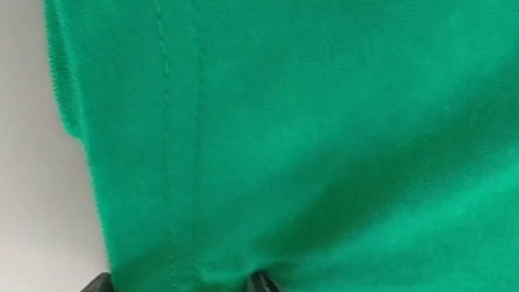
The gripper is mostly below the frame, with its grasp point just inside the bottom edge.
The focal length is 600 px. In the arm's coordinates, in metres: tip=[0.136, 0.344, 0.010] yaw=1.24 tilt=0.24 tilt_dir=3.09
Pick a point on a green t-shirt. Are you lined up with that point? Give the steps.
Green t-shirt: pixel (366, 70)
Going straight down, the gripper lands at: (181, 285)
Gap right in the image ≈ 0.033 m
Gap up in the image ≈ 0.063 m
Image right, in the arm's axes = (cos(yaw), sin(yaw)) = (cos(1.24), sin(1.24)) = (0.325, 0.946)
Image up, in the arm's axes = (-sin(yaw), cos(yaw)) = (-0.946, 0.325)
Move = gap right · image right + gap up · image up = 0.033 · (0.325, 0.946) + 0.063 · (-0.946, 0.325) = (-0.049, 0.052) m
Target = tip + move = (0.136, 0.344) + (-0.049, 0.052) = (0.087, 0.396) m
Distance to move = √((-0.049)² + 0.052²) = 0.071 m
Lined up (within 0.02 m)? 0.071 ≥ 0.02, so no
